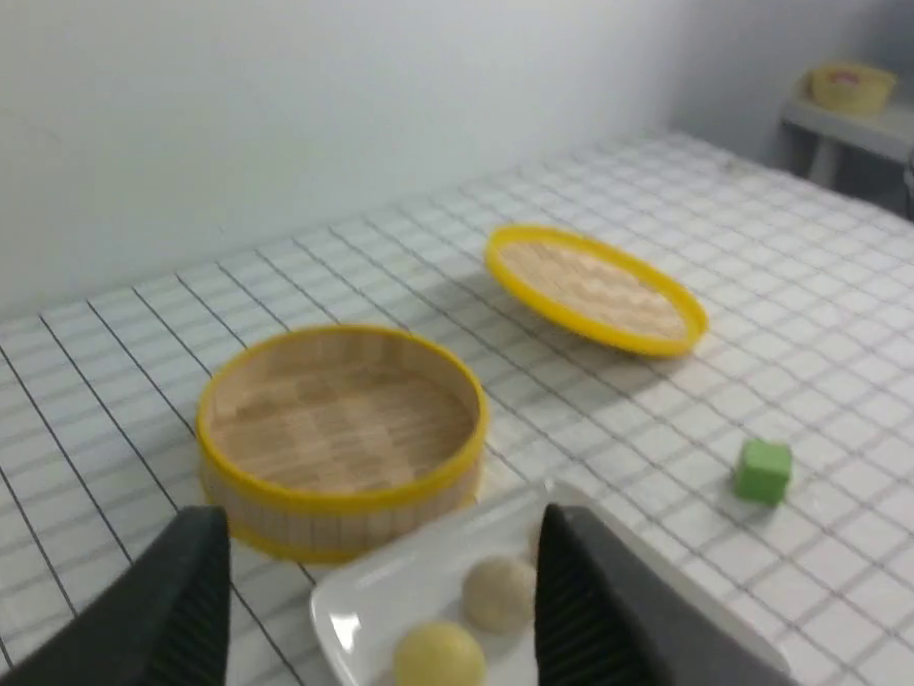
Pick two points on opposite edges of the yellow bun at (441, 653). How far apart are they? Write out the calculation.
True span ≈ 5.3 cm
Endpoints: (395, 653), (482, 653)
Apparent span = 482 − 395 = 87 px
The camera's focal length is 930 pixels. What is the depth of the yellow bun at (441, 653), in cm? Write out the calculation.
Depth = focal length × true span ÷ apparent span = 930 × 5.3 ÷ 87 = 56.7 cm
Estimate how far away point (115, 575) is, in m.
0.095
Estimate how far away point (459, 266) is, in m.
1.012
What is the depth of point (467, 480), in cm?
68.1
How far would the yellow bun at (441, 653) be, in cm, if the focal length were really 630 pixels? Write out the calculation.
Depth = focal length × true span ÷ apparent span = 630 × 5.3 ÷ 87 = 38.4 cm
